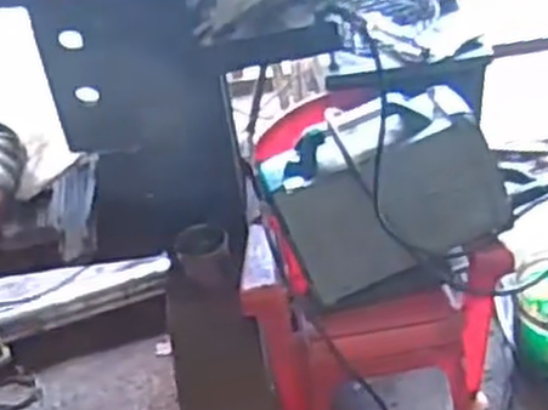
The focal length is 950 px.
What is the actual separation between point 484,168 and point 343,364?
1.371ft

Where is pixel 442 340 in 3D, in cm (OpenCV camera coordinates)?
(29.8, 24.0, 166.2)

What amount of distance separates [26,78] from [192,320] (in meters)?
0.51

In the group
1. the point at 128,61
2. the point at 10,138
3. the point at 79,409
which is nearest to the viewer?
the point at 128,61

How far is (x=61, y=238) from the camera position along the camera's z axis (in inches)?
63.84

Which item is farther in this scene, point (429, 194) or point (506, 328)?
point (506, 328)

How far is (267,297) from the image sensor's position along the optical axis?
163.0cm

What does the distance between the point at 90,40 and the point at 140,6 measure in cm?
8.9

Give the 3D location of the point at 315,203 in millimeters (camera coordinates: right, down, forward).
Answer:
(68, -3, 1543)

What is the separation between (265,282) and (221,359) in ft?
0.58

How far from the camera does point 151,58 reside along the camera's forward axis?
1504 millimetres

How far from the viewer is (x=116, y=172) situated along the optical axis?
64.11 inches

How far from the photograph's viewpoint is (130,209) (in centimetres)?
164.3

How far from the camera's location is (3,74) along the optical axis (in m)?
1.70

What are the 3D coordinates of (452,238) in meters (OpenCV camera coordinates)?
(0.306, 0.058, 1.607)

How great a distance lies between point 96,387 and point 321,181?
0.65m

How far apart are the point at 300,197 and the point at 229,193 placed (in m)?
0.15

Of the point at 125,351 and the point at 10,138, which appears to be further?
the point at 125,351

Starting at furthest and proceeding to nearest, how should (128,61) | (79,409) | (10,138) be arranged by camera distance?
(79,409), (10,138), (128,61)

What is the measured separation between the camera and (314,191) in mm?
1541

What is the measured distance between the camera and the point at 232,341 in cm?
167.1

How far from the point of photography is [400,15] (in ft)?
5.73

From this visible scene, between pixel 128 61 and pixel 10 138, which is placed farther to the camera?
pixel 10 138
